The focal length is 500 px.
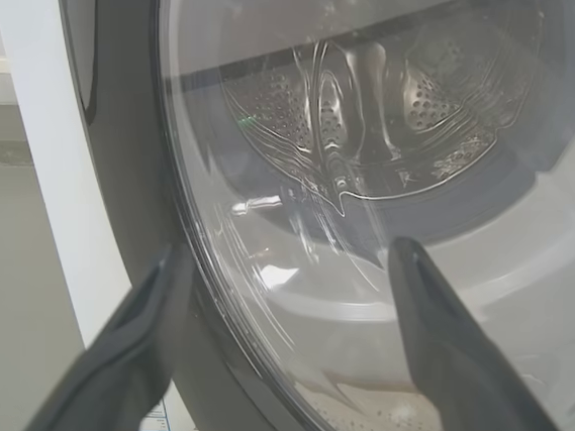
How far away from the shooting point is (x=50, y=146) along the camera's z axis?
1.353ft

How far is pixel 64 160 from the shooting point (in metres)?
0.420

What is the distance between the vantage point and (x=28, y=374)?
704mm

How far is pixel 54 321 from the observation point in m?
0.782
